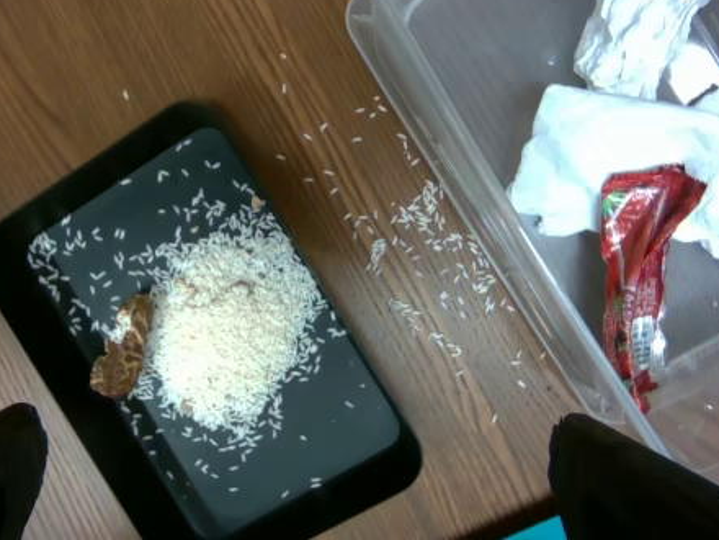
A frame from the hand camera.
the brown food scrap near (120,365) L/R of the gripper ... left
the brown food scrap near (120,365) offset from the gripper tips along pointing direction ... 20.7 cm
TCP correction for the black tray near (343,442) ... 2.9 cm right; 20.5 cm down
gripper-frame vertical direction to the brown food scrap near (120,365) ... down
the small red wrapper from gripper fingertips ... 28.7 cm
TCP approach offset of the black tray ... 19.5 cm
